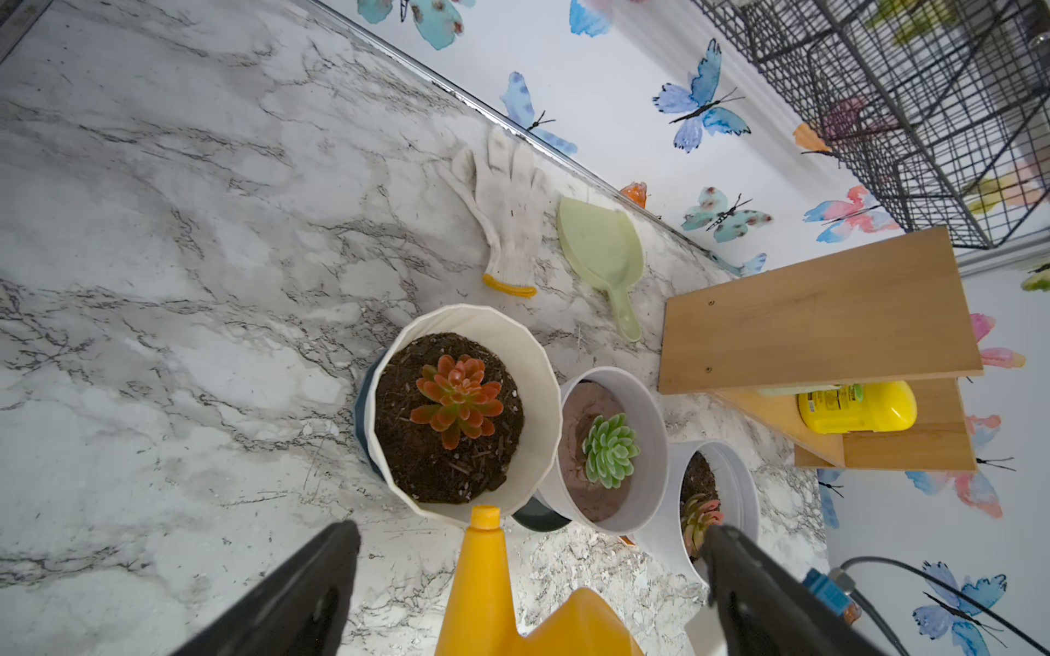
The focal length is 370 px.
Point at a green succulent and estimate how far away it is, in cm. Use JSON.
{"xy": [611, 449], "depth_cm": 31.7}
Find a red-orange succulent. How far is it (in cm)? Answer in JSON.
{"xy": [458, 397], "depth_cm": 25.8}
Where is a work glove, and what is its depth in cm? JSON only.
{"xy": [507, 209], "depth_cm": 45.2}
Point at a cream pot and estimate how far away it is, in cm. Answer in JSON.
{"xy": [540, 397], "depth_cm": 30.2}
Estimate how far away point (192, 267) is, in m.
0.287
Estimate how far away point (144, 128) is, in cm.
29.2
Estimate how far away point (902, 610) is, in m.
0.624
